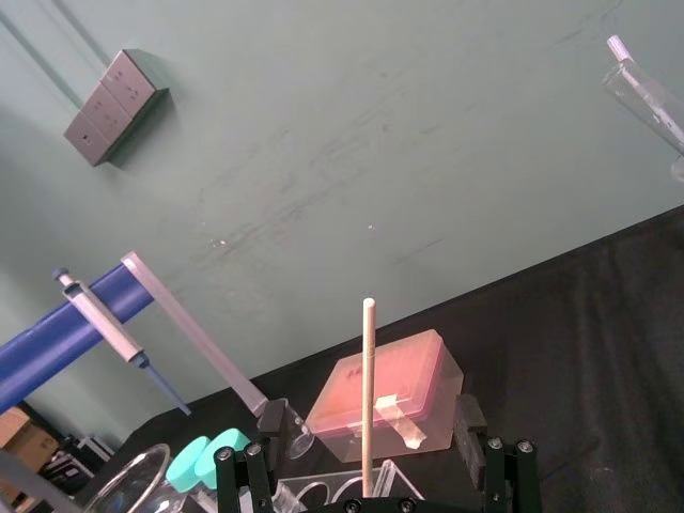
The distance from the camera to the spot at (481, 322) is 43.0 centimetres.
The distance from the camera to the spot at (529, 136) is 64.3 centimetres.
The distance from the camera to the spot at (327, 312) is 94.8 centimetres.
The distance from the camera to the spot at (569, 452) is 25.7 centimetres.
The distance from the camera to the spot at (621, 140) is 60.7 centimetres.
